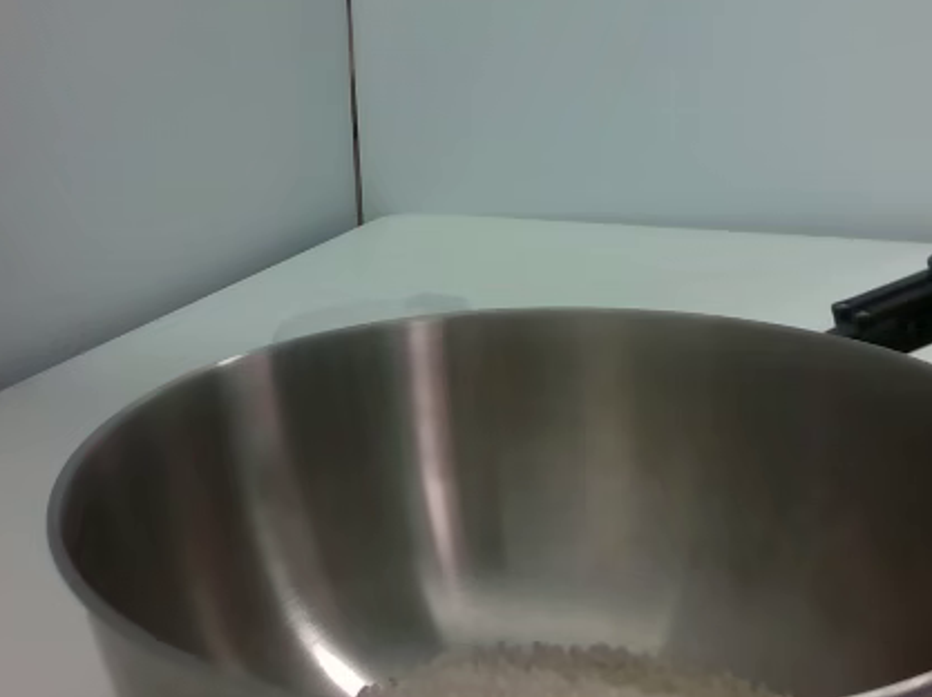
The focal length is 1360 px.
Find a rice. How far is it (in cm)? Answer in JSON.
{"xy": [573, 686], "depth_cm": 36.8}
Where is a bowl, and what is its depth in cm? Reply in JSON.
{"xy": [595, 474], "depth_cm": 39.9}
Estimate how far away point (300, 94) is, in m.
0.88
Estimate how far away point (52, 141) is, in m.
0.68
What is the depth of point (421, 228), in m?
0.91
